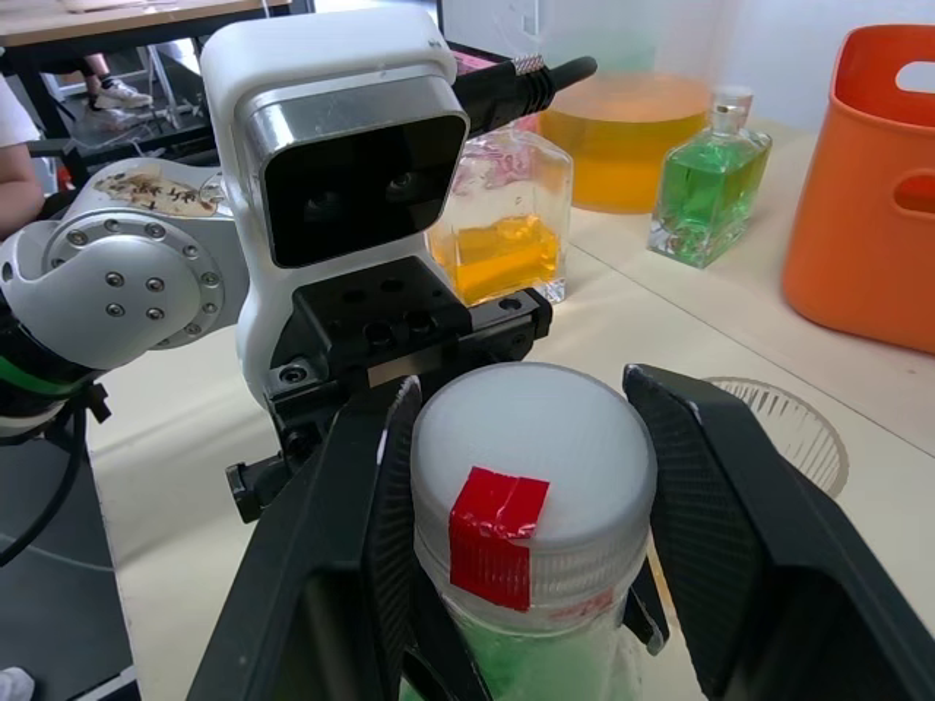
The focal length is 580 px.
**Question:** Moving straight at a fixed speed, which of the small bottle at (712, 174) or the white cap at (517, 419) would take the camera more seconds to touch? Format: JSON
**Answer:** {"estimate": "the small bottle"}

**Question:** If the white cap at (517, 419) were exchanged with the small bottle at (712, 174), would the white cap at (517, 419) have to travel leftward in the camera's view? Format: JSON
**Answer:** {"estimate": "no"}

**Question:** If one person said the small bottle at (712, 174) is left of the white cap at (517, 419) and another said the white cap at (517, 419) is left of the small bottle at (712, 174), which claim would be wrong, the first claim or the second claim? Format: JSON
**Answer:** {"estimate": "the first claim"}

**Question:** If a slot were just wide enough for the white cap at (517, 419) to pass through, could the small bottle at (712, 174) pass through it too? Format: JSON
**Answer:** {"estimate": "no"}

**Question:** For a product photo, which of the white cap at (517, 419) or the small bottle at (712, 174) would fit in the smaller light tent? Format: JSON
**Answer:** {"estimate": "the white cap"}

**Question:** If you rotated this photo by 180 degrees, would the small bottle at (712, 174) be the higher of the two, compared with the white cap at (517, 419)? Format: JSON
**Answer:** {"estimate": "no"}

